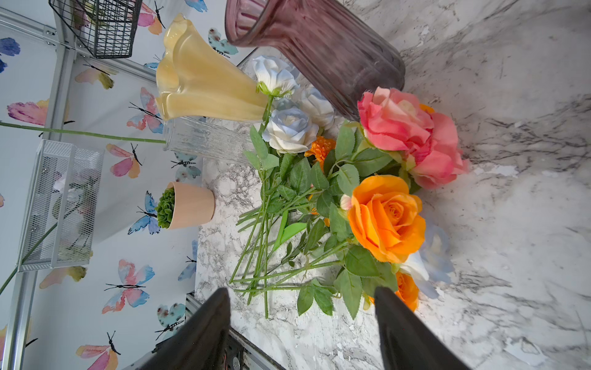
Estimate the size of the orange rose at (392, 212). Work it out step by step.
True size ≈ 6.7 cm
Opposite edges: (359, 242), (412, 195)
Size in the image = √((412 - 359)² + (242 - 195)²) = 71 px
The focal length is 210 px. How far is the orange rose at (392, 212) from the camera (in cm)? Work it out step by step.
Depth = focal length · true size / size in the image = 210 · 6.7 / 71 = 19.8 cm
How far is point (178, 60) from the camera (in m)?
0.276
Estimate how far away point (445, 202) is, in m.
0.239
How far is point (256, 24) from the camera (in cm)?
15.5
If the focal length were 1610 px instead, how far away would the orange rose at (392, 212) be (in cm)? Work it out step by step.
Depth = focal length · true size / size in the image = 1610 · 6.7 / 71 = 151.9 cm
